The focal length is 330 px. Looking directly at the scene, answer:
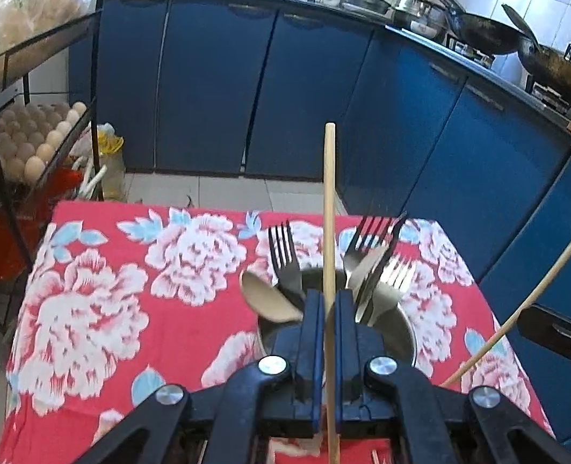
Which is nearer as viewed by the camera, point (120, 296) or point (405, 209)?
point (120, 296)

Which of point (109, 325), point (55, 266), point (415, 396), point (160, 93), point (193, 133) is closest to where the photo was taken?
point (415, 396)

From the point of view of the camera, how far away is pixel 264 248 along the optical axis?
1.265 feet

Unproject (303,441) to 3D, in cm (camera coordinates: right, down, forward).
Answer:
(0.9, 17.1, 23.0)

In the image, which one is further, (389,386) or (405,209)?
(405,209)

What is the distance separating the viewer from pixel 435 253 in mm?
446

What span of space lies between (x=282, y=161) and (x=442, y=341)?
1.182 m

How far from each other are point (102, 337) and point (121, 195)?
2.919 feet

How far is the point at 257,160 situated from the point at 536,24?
1.349 meters

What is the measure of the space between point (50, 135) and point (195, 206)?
795 millimetres

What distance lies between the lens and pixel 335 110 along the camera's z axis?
1281 mm

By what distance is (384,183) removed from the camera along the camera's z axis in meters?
1.126

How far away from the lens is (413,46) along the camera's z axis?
0.911 meters

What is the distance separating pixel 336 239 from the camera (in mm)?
423

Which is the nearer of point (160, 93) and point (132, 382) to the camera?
point (132, 382)

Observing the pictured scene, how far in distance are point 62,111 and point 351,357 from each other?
28.60 inches

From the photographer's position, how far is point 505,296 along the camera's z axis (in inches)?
24.82

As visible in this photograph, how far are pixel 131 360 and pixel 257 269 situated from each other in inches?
6.60

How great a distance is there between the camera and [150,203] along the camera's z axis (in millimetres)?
1207

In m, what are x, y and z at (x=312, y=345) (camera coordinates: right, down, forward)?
(0.007, 0.031, 0.087)

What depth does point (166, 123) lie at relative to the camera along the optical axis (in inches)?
46.20

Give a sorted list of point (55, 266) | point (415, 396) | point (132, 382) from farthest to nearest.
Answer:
point (55, 266)
point (132, 382)
point (415, 396)

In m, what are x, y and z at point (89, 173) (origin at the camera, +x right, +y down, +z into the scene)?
(-0.494, -0.138, 0.711)
